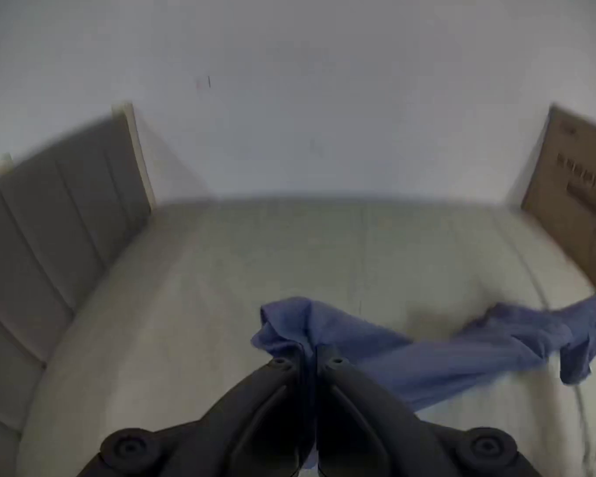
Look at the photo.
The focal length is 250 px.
The scene depth at the point at (512,125) is 60.8 cm.
The scene depth at the point at (291,210) is 68.0 cm.
The scene depth at the point at (149,214) is 70.9 cm.
The scene depth at the point at (293,180) is 79.5 cm.
The scene depth at the point at (317,255) is 52.9 cm.
The scene depth at the point at (258,67) is 58.1 cm.
distance from the point at (149,214) to the point at (512,125) is roughly 128.4 cm
